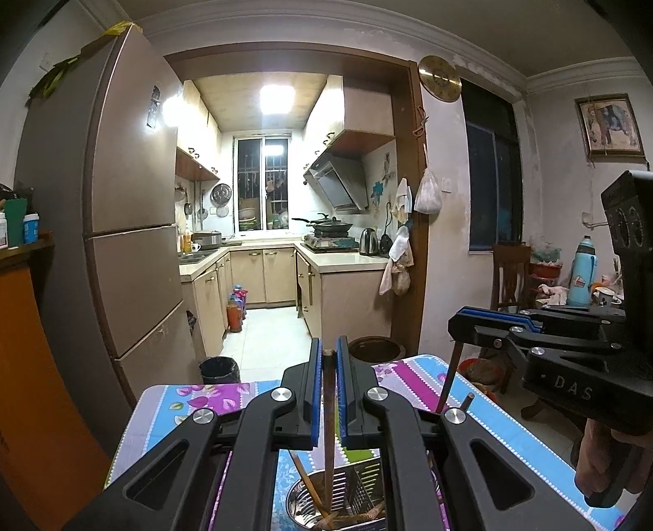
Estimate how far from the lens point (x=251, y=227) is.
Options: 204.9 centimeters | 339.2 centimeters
339.2 centimeters

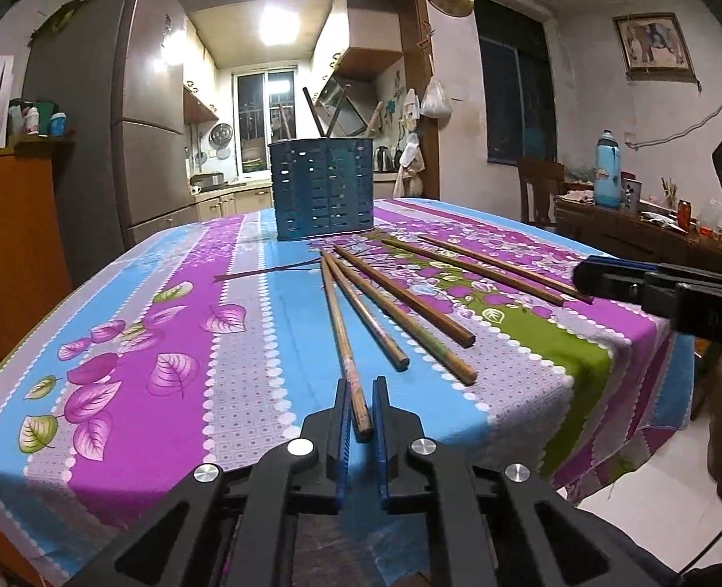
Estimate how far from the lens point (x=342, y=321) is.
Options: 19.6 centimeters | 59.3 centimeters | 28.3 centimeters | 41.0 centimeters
19.6 centimeters

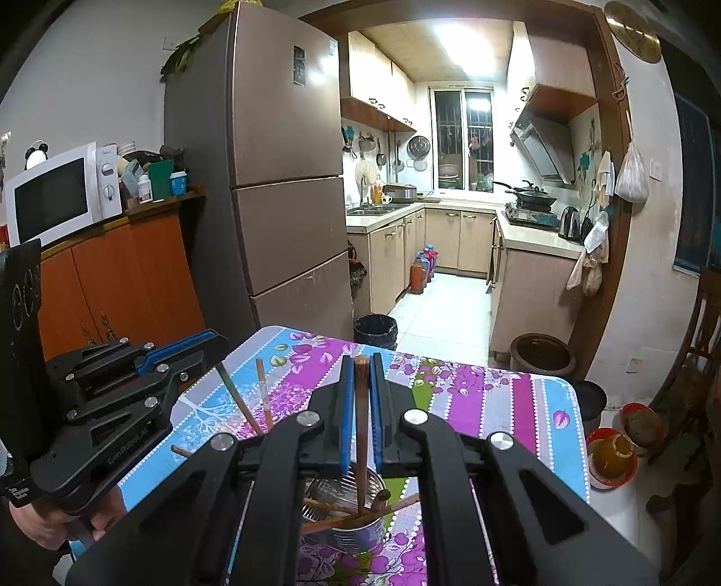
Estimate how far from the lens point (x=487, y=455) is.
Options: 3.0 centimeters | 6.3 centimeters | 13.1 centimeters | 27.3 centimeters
6.3 centimeters

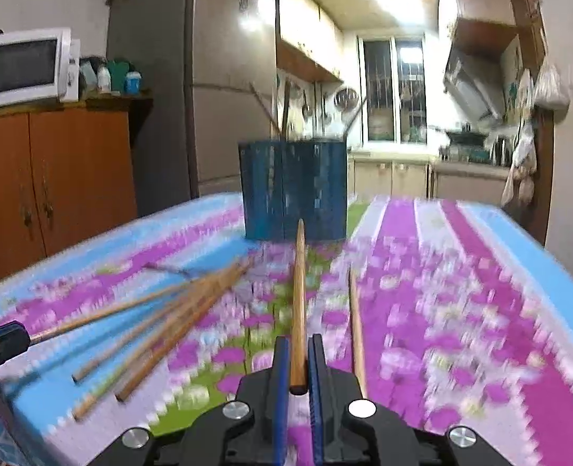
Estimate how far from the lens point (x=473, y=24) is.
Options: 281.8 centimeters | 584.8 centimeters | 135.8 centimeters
135.8 centimeters

